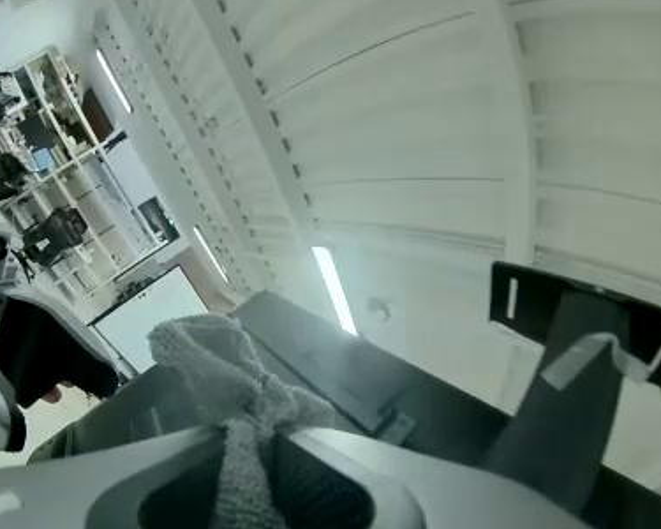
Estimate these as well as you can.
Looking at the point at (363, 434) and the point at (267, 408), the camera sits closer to the point at (267, 408).
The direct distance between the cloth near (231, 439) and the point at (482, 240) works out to 166.8 centimetres.
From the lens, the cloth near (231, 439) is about 7.9 centimetres away.
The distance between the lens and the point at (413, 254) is 190.8 centimetres.
